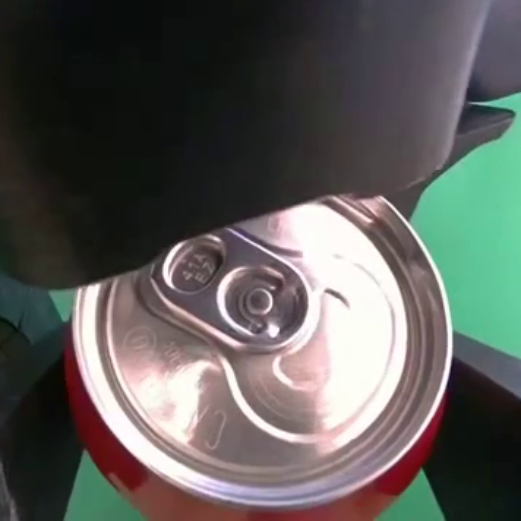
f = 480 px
the red can @ (256, 378) separation from fingertips: 3 cm
